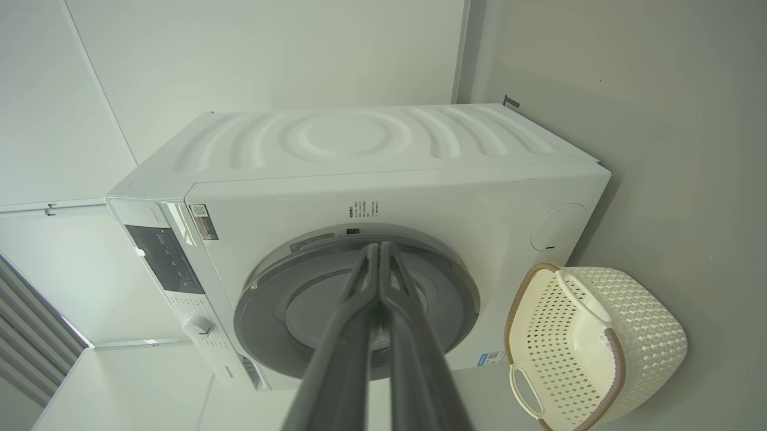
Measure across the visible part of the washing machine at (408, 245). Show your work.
Actual size ≈ 77.8 cm
Edges: (136, 254), (577, 240)
Apparent size = √((577 - 136)² + (254 - 240)²) = 441 px
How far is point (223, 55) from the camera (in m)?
0.87
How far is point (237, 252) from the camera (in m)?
0.49
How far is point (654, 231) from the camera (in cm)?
45.1
